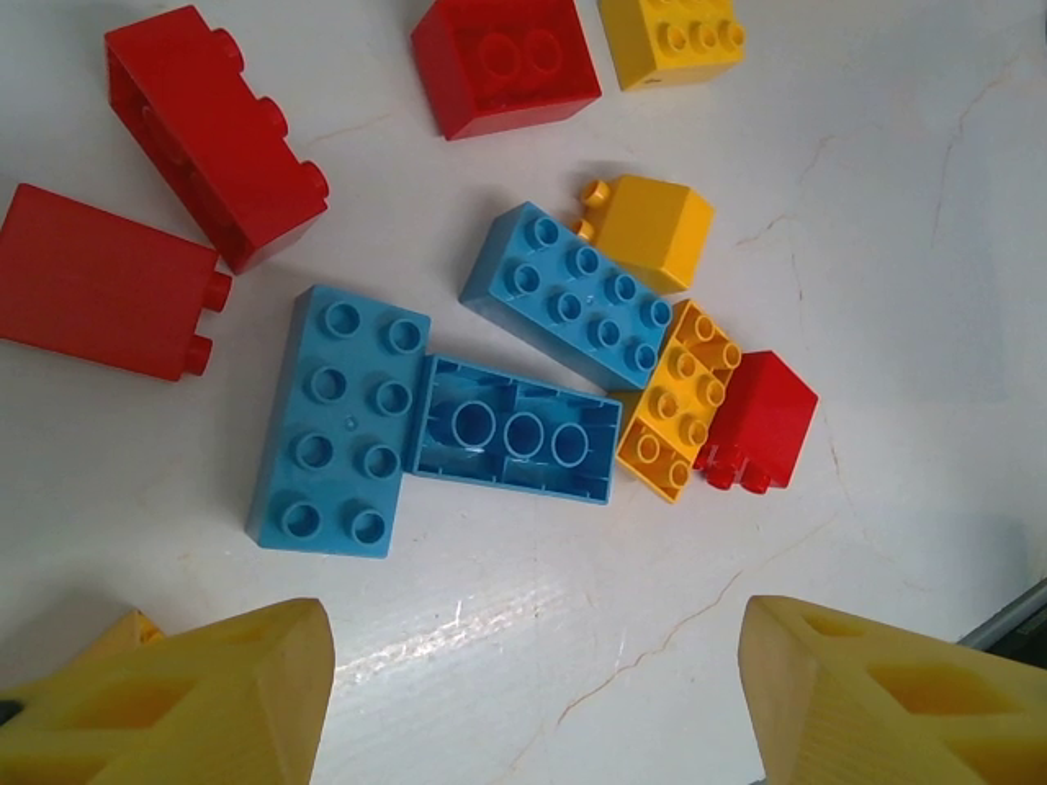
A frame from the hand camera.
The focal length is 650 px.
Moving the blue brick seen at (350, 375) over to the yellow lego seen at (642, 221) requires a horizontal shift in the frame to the right.
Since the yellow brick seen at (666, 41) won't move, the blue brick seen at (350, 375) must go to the right in the image to meet it.
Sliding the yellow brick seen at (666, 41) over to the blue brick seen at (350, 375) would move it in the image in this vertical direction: down.
